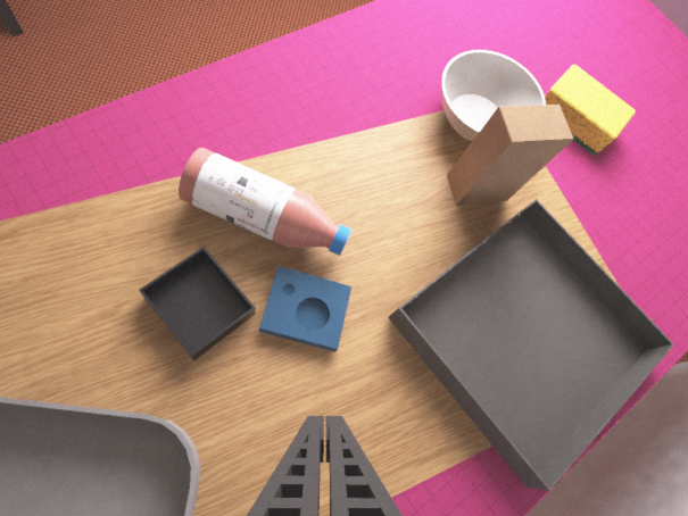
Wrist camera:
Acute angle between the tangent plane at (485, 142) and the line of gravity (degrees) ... 0
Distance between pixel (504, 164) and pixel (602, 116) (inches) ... 9
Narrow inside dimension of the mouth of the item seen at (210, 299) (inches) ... 3
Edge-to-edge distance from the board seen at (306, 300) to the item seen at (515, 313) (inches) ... 2
